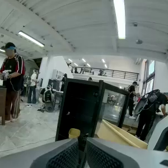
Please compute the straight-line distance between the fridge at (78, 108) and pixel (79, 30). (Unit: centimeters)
About 255.5 cm
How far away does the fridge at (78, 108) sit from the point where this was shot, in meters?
About 0.859 m
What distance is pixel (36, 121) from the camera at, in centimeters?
About 177.0 cm
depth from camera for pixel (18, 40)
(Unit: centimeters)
About 321.5 cm
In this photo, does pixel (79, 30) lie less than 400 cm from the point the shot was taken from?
Yep
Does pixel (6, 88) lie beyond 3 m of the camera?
Nope
